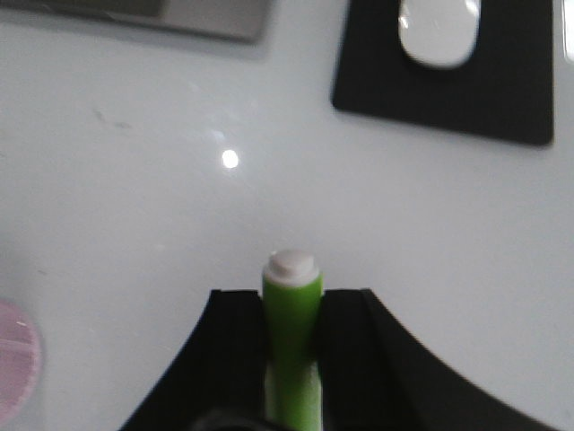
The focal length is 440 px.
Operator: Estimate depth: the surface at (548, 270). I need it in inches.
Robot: 11.4 in.
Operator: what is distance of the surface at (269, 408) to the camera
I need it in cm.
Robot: 11.8 cm.
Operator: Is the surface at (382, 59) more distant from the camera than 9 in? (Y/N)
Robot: Y.
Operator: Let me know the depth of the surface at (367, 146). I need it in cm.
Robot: 32.6 cm.
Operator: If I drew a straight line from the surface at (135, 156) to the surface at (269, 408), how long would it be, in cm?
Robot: 25.0 cm.
